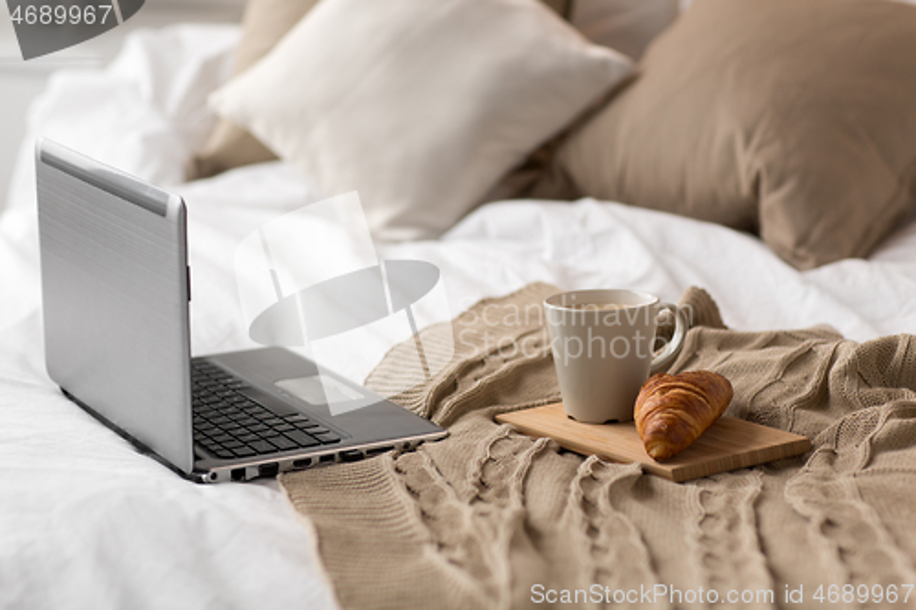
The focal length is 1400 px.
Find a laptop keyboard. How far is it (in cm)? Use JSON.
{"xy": [244, 420], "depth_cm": 121.0}
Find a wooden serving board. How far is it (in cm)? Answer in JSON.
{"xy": [684, 466], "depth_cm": 107.8}
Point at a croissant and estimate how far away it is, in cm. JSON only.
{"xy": [678, 409], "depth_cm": 110.2}
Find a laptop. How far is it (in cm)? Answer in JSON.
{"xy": [152, 341], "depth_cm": 111.7}
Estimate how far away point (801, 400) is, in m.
1.19
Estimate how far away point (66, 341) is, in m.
1.32
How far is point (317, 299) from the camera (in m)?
1.39
